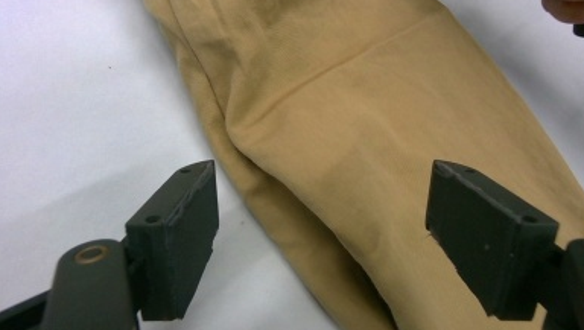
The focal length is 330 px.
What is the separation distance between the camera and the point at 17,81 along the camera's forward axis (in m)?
0.126

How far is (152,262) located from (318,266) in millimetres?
82

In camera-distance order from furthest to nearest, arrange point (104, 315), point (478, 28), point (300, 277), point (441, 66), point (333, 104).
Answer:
point (478, 28) → point (441, 66) → point (333, 104) → point (300, 277) → point (104, 315)

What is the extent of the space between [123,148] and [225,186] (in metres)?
0.042

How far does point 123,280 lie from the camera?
56 mm

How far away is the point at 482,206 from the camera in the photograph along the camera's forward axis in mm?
74

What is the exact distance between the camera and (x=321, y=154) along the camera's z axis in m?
0.144

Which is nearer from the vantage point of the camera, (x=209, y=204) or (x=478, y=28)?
(x=209, y=204)

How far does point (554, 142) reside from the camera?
8.70 inches

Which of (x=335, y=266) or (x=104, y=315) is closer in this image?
(x=104, y=315)

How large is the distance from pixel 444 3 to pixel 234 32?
18.9 centimetres

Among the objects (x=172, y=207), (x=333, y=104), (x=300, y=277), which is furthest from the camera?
(x=333, y=104)

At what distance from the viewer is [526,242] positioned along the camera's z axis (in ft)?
0.209

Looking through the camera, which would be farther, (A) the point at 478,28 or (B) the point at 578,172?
(A) the point at 478,28

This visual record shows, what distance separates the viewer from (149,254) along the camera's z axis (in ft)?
0.214

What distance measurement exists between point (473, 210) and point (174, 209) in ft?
0.223

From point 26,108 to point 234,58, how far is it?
8.0 cm

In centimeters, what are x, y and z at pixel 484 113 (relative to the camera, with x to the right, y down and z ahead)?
(12.1, -3.3, 20.4)

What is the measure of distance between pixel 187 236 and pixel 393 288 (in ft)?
0.306

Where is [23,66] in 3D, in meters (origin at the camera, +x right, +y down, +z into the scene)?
(-0.105, -0.039, 0.129)

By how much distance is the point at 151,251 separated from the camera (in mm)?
65

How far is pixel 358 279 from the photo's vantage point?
137 mm

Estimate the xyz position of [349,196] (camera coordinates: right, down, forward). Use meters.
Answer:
(0.024, 0.013, 0.139)
